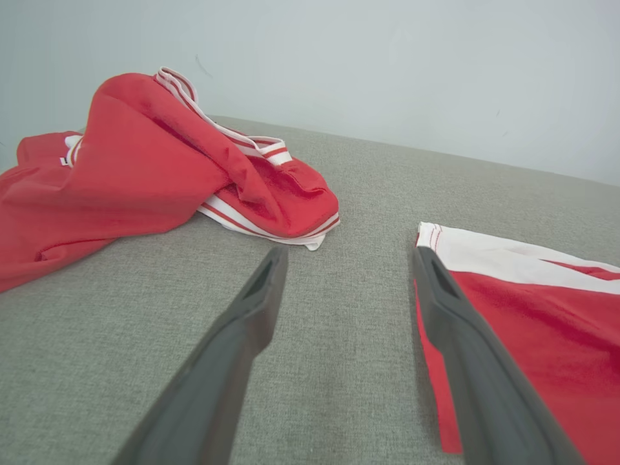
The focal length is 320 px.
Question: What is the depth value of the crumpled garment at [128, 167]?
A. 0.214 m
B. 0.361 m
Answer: A.

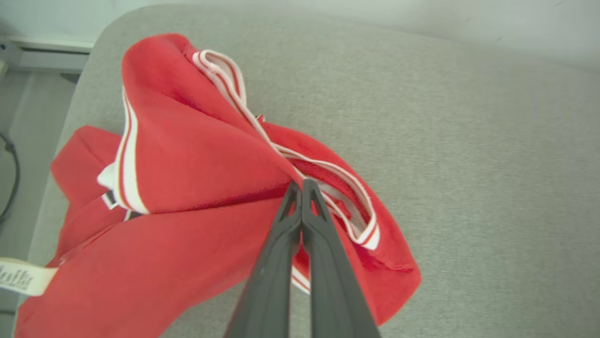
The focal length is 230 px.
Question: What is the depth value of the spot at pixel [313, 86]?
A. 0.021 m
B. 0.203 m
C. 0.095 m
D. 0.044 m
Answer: B.

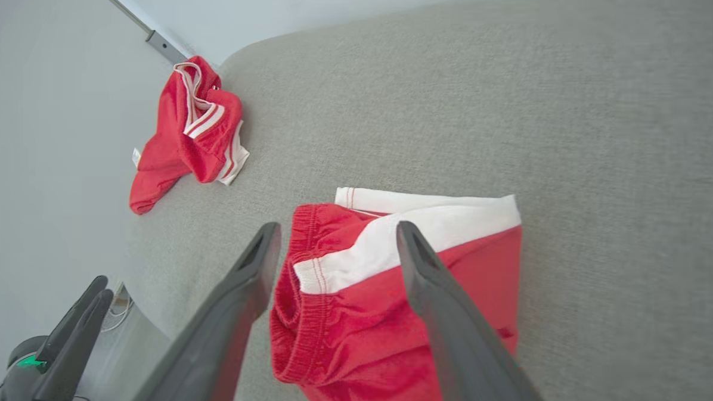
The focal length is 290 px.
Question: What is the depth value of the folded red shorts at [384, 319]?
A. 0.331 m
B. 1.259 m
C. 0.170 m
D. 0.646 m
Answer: C.

